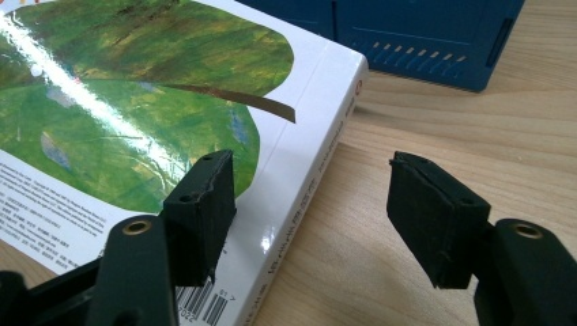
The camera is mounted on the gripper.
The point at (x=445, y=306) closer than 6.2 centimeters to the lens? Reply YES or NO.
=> NO.
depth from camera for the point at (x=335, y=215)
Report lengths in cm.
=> That's 13.3 centimeters.
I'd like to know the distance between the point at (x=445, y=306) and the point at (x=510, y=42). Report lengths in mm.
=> I'd say 162 millimeters.
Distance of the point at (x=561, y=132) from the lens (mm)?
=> Looks like 136 millimeters.
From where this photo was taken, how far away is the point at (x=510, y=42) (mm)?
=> Roughly 176 millimeters.
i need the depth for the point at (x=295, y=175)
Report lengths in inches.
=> Somewhere near 3.9 inches.
